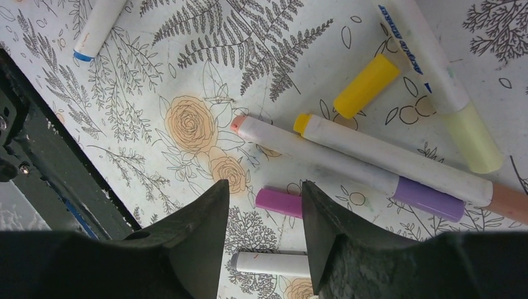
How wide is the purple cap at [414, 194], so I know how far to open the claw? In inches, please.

0.4 inches

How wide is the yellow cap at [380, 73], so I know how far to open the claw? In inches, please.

0.5 inches

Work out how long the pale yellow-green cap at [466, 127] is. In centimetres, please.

2.9 centimetres

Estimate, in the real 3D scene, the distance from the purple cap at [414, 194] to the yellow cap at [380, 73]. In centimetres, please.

5.9 centimetres

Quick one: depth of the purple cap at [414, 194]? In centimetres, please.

12.7 centimetres

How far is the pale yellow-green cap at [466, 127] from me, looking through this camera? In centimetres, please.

10.9 centimetres

